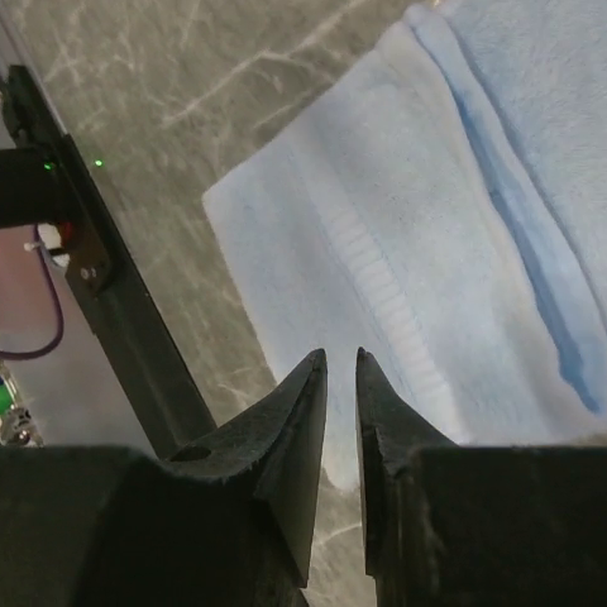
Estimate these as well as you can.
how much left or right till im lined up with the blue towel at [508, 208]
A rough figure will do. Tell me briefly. 61 mm right, approximately.
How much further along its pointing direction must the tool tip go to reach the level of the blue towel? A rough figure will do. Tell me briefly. 64 mm ahead.
